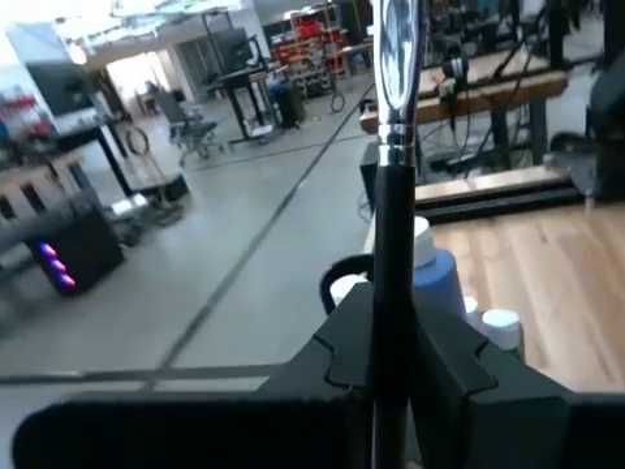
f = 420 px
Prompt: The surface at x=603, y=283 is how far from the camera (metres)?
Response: 0.45 meters

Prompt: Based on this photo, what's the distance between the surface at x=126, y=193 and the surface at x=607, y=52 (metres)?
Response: 4.52 meters

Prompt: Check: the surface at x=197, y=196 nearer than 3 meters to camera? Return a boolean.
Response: False

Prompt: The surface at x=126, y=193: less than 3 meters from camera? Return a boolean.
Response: False

